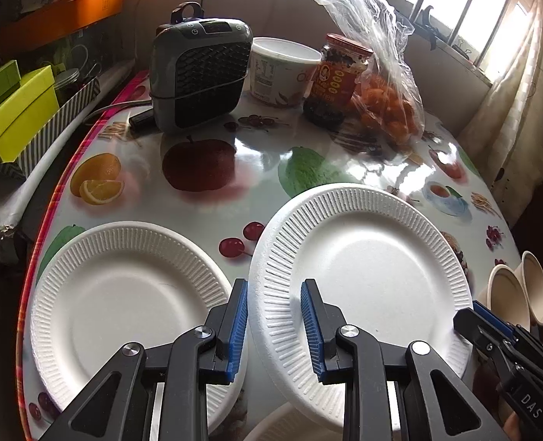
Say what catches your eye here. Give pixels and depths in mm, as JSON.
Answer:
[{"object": "glossy fruit-printed cloth", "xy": [259, 151], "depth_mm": 264}]

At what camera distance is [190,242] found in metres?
0.175

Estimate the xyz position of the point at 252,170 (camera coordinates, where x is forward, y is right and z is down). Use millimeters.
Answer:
(245, -20, -52)

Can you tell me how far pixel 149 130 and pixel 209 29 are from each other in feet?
0.475

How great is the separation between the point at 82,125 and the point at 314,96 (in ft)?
1.260

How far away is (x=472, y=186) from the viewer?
344 mm

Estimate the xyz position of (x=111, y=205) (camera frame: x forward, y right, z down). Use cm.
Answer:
(18.9, -15.2, -1.5)

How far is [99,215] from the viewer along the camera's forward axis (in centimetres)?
18.1

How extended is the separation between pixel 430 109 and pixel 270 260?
71.1 cm

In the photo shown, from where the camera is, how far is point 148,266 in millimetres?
164

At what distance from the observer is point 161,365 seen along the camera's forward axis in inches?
2.48

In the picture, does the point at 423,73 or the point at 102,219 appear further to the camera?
the point at 423,73

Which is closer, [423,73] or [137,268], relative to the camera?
[137,268]

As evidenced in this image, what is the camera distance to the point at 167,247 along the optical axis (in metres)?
0.169

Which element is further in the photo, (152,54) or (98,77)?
(98,77)

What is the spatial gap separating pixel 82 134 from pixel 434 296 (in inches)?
20.55

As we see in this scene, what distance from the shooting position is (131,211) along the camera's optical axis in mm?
191

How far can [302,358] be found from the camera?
101 millimetres
